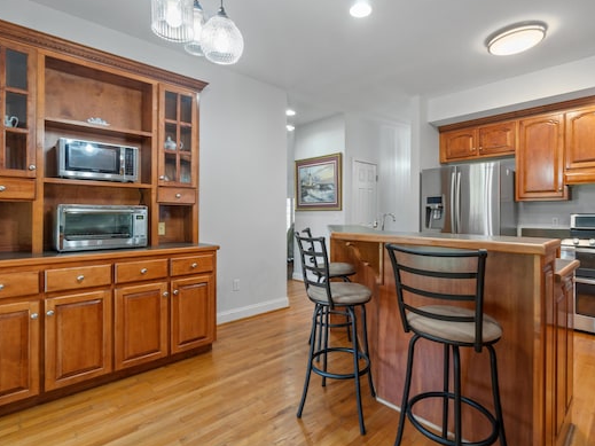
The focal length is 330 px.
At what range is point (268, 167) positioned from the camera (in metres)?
4.05

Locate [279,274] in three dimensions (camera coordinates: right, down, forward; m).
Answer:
(-0.22, 0.65, 4.16)

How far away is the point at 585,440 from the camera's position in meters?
1.67

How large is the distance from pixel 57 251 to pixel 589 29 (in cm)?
450

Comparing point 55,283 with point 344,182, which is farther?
point 344,182

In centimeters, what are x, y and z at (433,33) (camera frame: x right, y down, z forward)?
(119, -164, 272)

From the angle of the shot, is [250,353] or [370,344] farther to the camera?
[250,353]

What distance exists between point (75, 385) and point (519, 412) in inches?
105

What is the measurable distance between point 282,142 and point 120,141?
1846mm

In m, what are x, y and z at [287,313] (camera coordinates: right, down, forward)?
(-0.11, 1.09, 3.98)

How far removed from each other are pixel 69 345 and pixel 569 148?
191 inches

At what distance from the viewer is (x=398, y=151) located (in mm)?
5910

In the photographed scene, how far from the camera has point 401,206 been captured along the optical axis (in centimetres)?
593

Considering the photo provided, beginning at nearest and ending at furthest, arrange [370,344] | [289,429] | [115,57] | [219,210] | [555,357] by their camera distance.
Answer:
[555,357] < [289,429] < [370,344] < [115,57] < [219,210]

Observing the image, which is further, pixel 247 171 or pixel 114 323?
pixel 247 171

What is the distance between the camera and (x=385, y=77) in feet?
12.0

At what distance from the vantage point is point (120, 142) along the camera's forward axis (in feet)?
9.77

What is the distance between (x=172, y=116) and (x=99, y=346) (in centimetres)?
194

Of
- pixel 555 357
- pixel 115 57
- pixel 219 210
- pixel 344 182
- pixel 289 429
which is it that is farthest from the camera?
pixel 344 182

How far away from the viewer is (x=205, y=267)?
2864 millimetres

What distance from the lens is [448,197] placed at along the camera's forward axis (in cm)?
396

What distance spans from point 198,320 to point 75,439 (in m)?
1.08

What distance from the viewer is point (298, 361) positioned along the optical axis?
2.70 meters
